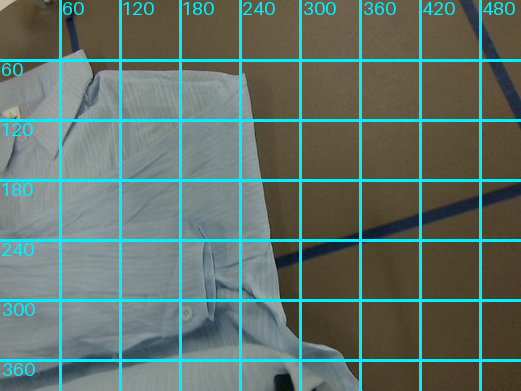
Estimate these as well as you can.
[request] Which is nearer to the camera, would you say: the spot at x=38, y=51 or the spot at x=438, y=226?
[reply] the spot at x=438, y=226
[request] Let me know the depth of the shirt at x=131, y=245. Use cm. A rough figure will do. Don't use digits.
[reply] thirty-seven centimetres
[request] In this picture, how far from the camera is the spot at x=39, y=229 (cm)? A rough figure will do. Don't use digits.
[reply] forty centimetres
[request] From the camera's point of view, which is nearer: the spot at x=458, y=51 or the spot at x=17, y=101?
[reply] the spot at x=458, y=51
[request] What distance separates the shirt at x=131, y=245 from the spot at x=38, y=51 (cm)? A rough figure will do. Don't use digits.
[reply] twenty-seven centimetres
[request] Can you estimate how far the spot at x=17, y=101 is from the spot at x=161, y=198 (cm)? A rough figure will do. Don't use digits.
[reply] twenty-three centimetres
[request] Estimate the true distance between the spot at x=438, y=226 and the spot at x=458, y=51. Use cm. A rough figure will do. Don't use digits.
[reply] sixteen centimetres
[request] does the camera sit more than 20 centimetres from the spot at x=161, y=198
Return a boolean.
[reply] true
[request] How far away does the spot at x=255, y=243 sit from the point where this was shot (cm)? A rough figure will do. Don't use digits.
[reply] thirty-three centimetres
